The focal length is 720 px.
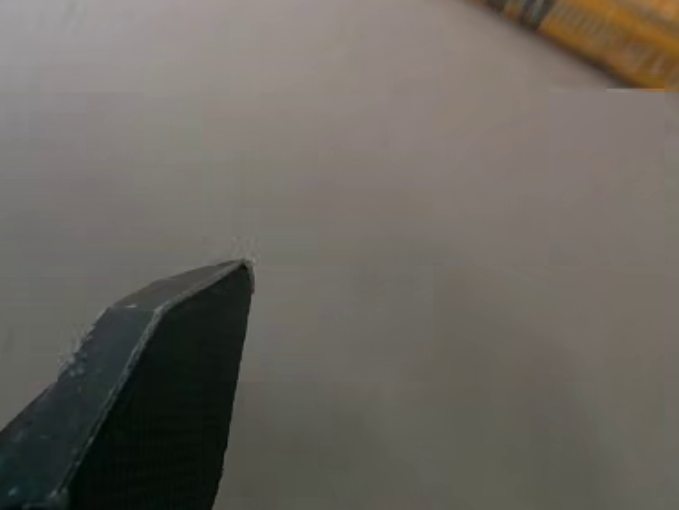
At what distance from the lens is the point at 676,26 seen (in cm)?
22.0

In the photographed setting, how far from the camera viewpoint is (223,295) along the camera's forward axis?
3.66 inches

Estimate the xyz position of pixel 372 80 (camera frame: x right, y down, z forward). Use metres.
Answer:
(0.010, -0.050, 0.204)

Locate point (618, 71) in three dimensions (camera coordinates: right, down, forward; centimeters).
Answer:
(9.2, -6.1, 22.4)

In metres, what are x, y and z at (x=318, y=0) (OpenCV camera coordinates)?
(-0.006, -0.080, 0.224)

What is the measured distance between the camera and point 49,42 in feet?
0.64

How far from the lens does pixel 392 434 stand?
0.425ft

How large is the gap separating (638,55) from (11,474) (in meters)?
0.22

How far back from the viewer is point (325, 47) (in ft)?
0.69

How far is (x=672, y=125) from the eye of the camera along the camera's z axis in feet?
0.69

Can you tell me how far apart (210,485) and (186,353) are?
0.02 metres

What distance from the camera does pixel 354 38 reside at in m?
0.21

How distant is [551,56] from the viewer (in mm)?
224

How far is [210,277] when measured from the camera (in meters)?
0.09
